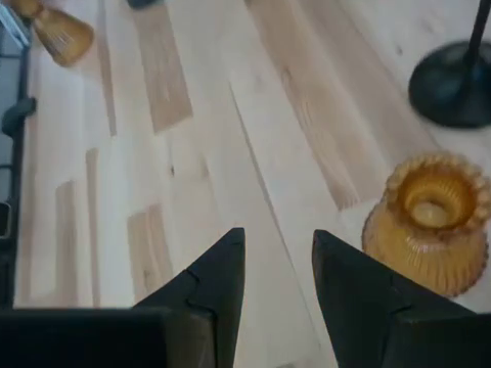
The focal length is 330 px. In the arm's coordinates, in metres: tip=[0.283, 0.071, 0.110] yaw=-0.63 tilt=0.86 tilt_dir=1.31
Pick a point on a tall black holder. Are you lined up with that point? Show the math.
Tall black holder: at (469, 78)
Where the gripper would land, going straight down: (338, 287)
Error right in the picture ≈ 0.098 m
Error up in the picture ≈ 0.120 m
Picture right, in the arm's axes = (cos(yaw), sin(yaw)) = (cos(-0.63), sin(-0.63)) = (0.808, -0.589)
Picture up, in the arm's axes = (-sin(yaw), cos(yaw)) = (0.589, 0.808)
Move = error right * picture right + error up * picture up = 0.098 * (0.808, -0.589) + 0.120 * (0.589, 0.808) = (0.150, 0.039) m
New position = tip + move = (0.283, 0.071) + (0.150, 0.039) = (0.433, 0.110) m
Distance to move = sqrt(0.150^2 + 0.039^2) = 0.155 m
Lined up (within 0.02 m)? 0.155 >= 0.02, so no
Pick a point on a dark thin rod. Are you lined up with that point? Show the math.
Dark thin rod: at (471, 56)
Where the gripper would land, going straight down: (338, 287)
Error right in the picture ≈ 0.099 m
Error up in the picture ≈ 0.126 m
Picture right, in the arm's axes = (cos(yaw), sin(yaw)) = (cos(-0.63), sin(-0.63)) = (0.808, -0.589)
Picture up, in the arm's axes = (-sin(yaw), cos(yaw)) = (0.589, 0.808)
Move = error right * picture right + error up * picture up = 0.099 * (0.808, -0.589) + 0.126 * (0.589, 0.808) = (0.154, 0.043) m
New position = tip + move = (0.283, 0.071) + (0.154, 0.043) = (0.437, 0.114) m
Distance to move = sqrt(0.154^2 + 0.043^2) = 0.160 m
Lined up (within 0.02 m)? 0.160 >= 0.02, so no
